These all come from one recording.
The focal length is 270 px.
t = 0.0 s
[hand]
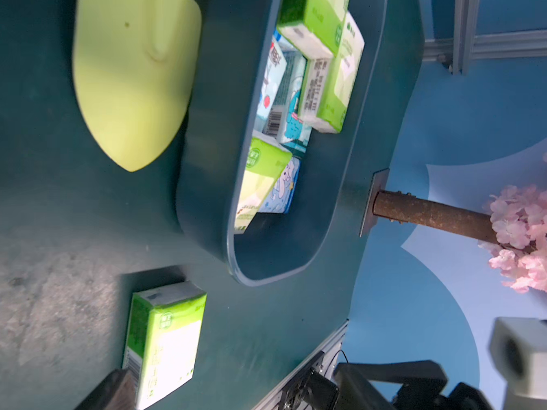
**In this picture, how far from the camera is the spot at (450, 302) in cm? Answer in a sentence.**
The spot at (450, 302) sits 76.2 cm from the camera.

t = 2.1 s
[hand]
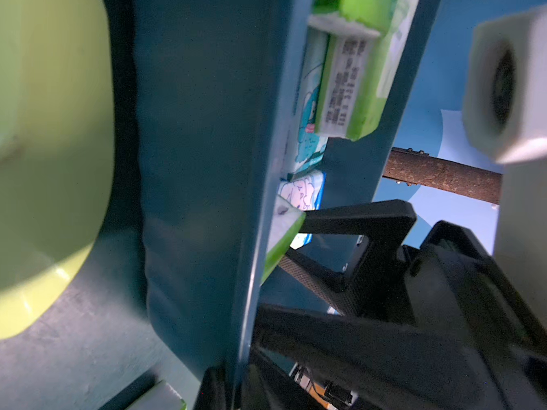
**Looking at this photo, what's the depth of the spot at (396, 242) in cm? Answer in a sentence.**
The camera is separated from the spot at (396, 242) by 14.8 cm.

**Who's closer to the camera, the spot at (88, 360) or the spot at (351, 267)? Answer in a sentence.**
Weighing the spot at (88, 360) against the spot at (351, 267) for camera distance, the nearer is the spot at (88, 360).

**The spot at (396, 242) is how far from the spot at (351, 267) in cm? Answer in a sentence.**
A string stretched from the spot at (351, 267) to the spot at (396, 242) would measure 2.5 cm.

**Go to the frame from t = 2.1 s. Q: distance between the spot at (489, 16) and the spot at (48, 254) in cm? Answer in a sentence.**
distance from the spot at (489, 16) to the spot at (48, 254) is roughly 85.3 cm

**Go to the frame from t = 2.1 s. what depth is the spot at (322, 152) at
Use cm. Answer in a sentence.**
The distance from the camera to the spot at (322, 152) is 19.1 cm.

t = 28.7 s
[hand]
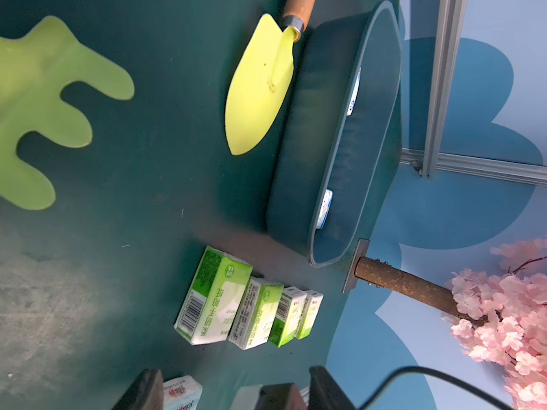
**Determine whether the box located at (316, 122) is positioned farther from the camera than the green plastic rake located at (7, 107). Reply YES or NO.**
YES

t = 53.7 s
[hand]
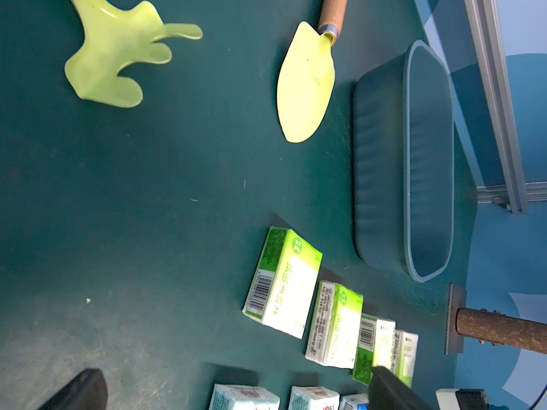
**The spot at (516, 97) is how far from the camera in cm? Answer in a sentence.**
Looking through the camera, the spot at (516, 97) is about 65.8 cm away.

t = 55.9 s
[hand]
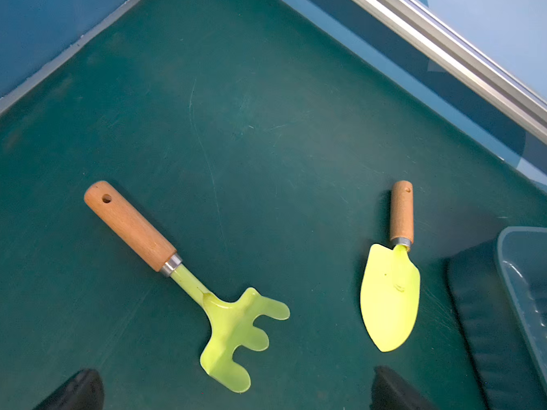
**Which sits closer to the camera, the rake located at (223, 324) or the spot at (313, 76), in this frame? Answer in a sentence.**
Of the two, the rake located at (223, 324) and the spot at (313, 76), the one nearest the camera is the rake located at (223, 324).

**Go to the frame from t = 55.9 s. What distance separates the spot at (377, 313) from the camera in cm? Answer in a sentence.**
The distance between the lens and the spot at (377, 313) is 28.1 cm.

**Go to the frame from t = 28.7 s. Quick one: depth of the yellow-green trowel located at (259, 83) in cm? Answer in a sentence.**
The distance between the camera and the yellow-green trowel located at (259, 83) comes out to 22.8 cm.

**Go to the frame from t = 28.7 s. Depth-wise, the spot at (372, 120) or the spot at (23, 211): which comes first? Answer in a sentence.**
Weighing the spot at (372, 120) against the spot at (23, 211) for camera distance, the nearer is the spot at (23, 211).

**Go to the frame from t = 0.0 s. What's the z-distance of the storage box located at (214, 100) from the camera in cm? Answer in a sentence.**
As far as I can tell, the storage box located at (214, 100) is 15.9 cm from the camera.

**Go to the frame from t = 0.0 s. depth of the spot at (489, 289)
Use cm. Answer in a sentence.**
The depth of the spot at (489, 289) is 72.7 cm.

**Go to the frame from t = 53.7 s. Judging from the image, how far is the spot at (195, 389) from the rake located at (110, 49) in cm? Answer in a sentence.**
The real-world distance between the spot at (195, 389) and the rake located at (110, 49) is approximately 20.9 cm.

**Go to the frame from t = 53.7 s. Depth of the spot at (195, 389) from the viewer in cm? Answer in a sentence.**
The estimated depth of the spot at (195, 389) from the camera is 18.3 cm.

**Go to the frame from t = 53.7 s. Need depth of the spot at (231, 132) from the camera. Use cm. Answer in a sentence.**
Measured from the camera, the spot at (231, 132) is 20.8 cm away.

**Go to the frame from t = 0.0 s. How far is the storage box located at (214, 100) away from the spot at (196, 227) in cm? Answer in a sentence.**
The real-world distance between the storage box located at (214, 100) and the spot at (196, 227) is approximately 7.4 cm.

